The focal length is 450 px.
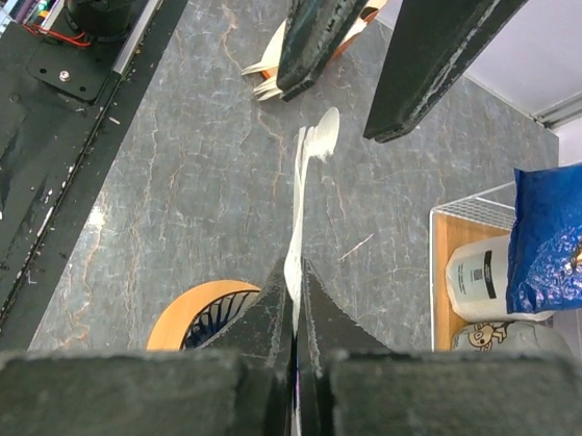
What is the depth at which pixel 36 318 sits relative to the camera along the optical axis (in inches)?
16.71

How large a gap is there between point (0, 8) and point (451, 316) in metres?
0.65

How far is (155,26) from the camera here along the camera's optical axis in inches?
21.47

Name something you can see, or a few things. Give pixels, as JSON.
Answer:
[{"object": "round wooden ring", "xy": [175, 314]}, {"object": "sheet", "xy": [311, 148]}]

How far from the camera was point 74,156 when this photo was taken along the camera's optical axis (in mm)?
469

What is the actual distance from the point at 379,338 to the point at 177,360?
572mm

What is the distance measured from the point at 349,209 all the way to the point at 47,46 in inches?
15.59

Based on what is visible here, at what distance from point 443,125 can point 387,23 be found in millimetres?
188

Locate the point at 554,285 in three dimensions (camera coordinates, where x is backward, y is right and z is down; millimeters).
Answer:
(-402, 241, 62)

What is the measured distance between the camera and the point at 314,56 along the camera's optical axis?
0.321ft

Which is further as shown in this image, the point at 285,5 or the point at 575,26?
the point at 575,26

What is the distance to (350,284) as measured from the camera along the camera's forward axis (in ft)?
1.88

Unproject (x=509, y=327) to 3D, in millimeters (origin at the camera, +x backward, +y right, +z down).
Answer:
(-537, 266, 133)

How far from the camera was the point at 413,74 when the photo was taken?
4.30 inches

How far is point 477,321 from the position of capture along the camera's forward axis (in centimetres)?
59.9

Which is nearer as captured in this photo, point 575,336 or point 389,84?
point 389,84

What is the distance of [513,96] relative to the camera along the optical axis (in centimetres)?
86.6

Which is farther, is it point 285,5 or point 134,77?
point 285,5
